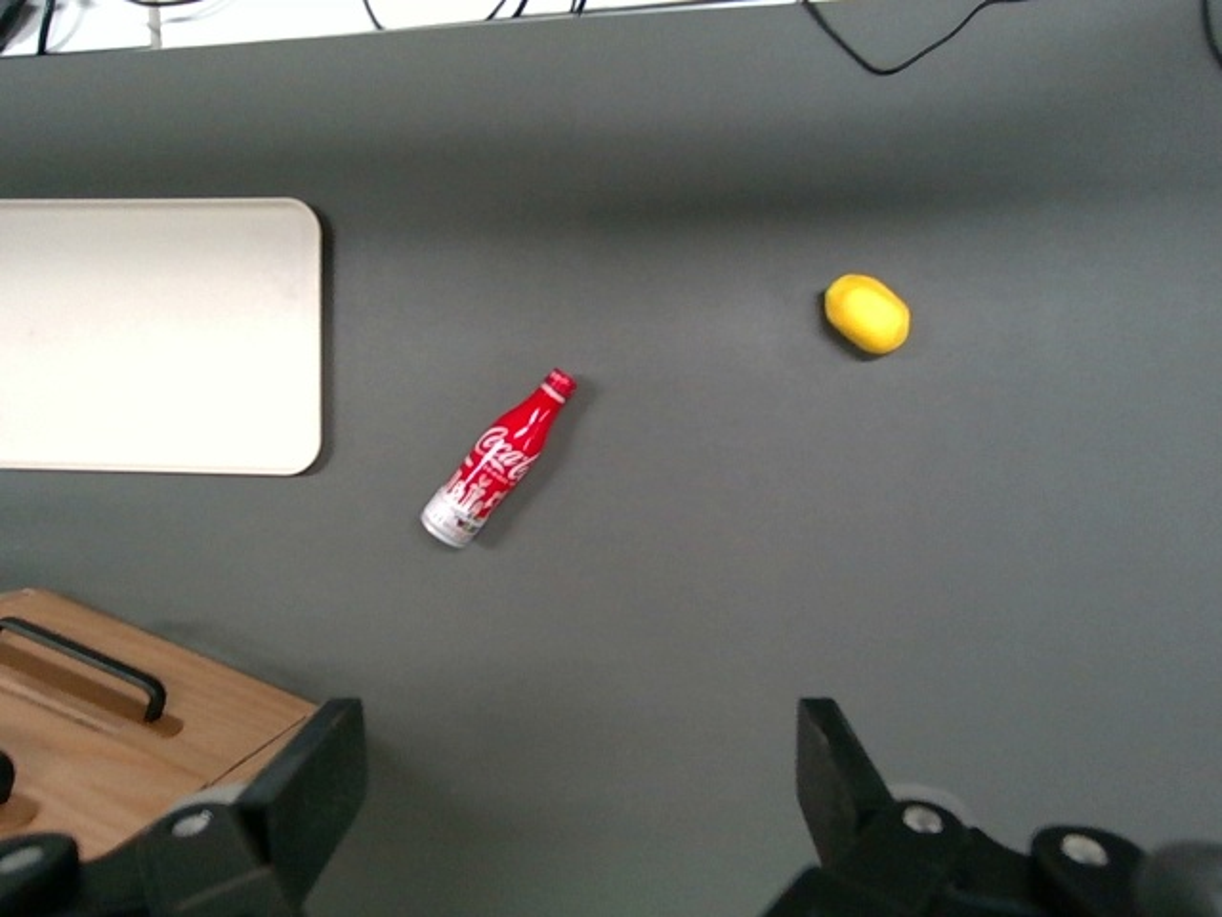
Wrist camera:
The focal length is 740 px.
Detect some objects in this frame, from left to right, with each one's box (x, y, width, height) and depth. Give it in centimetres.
white tray: [0, 199, 321, 275]; 71.4 cm
wooden box: [0, 590, 315, 270]; 55.8 cm
red coca-cola bottle: [420, 369, 157, 179]; 66.4 cm
yellow lemon: [825, 275, 86, 80]; 64.1 cm

